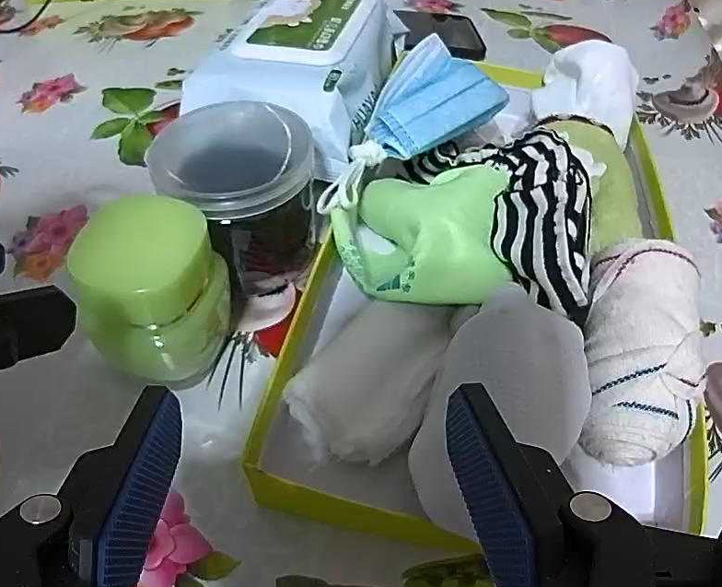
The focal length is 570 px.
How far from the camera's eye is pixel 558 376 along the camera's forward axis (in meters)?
0.163

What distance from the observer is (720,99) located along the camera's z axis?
1.110 feet

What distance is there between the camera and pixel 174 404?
0.113 m

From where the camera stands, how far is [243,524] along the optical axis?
0.600 ft

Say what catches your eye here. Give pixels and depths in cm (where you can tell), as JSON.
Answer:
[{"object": "phone", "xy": [444, 26]}, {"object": "white sock", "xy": [643, 350], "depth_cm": 17.2}, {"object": "green lidded jar", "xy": [151, 287], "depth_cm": 17.2}, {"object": "yellow-green tray", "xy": [273, 484], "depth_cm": 17.0}, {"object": "blue face mask", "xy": [436, 103], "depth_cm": 25.1}]

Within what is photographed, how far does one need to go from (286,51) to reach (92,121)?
0.160 m

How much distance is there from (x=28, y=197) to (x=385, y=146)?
21.0 cm

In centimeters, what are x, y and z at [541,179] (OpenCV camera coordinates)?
(8.3, -5.0, 24.5)

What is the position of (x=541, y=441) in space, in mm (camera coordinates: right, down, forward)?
(52, 43, 153)

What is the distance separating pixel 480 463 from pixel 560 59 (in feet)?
0.930

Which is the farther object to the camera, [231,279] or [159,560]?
[231,279]

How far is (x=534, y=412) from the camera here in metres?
0.157

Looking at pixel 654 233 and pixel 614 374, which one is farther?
pixel 654 233

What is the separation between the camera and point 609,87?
28.7 cm

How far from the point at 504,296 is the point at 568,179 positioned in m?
0.065

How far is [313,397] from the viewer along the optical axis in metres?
0.186

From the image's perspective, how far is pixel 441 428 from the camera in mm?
171

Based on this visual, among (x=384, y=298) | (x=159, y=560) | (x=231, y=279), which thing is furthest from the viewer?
(x=231, y=279)
